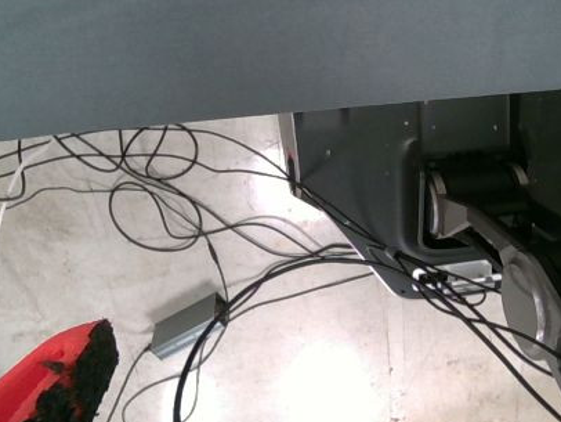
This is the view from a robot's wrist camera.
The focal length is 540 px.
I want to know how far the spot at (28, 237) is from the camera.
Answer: 55.2 inches
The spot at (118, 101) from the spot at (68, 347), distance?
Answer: 8.1 inches
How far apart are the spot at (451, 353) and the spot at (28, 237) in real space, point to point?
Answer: 51.4 inches
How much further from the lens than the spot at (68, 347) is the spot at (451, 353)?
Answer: 65.3 inches
